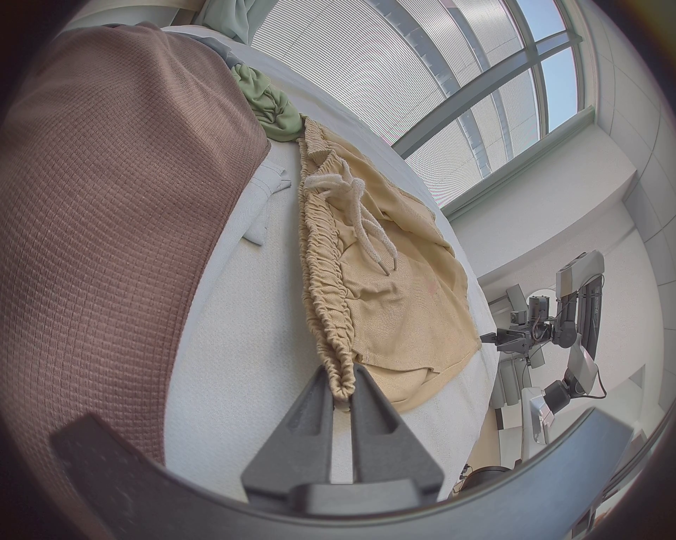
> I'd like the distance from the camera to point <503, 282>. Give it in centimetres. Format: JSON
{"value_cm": 188.5}
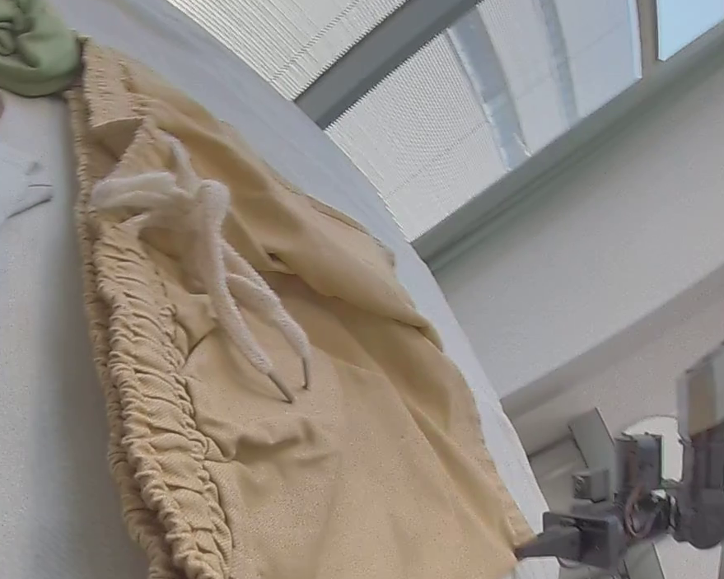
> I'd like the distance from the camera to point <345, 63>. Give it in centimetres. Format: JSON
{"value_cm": 151.6}
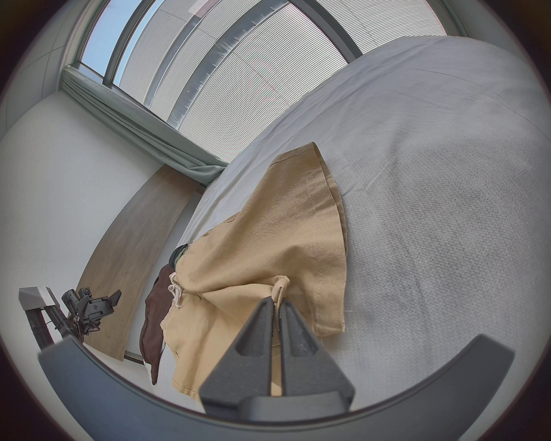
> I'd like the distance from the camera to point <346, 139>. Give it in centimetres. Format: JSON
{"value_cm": 19.3}
